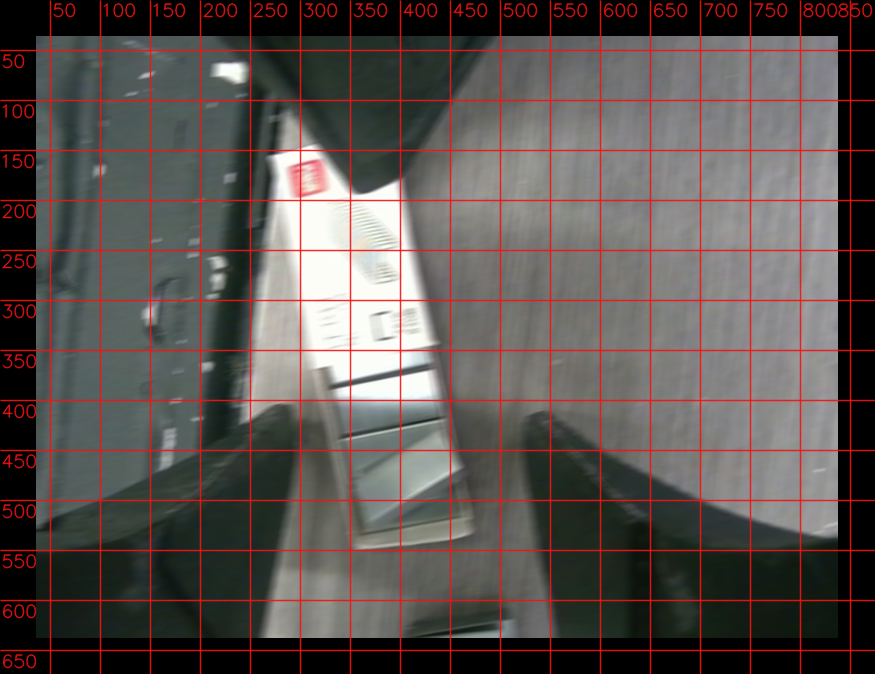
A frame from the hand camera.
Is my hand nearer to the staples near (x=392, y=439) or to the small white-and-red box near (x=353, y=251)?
The staples is closer.
